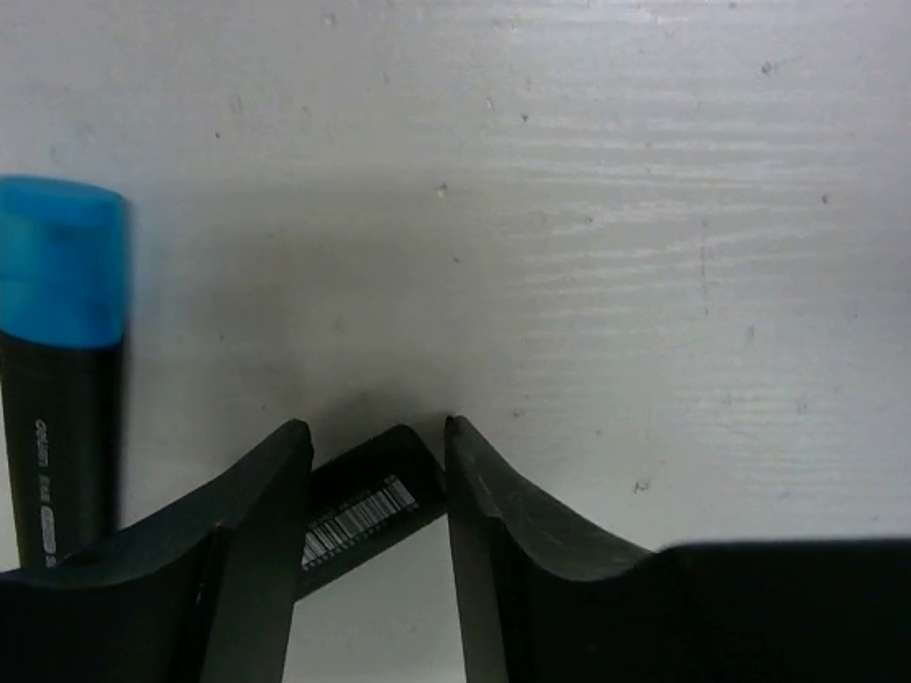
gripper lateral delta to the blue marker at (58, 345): 0.07 m to the left
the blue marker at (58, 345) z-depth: 0.13 m
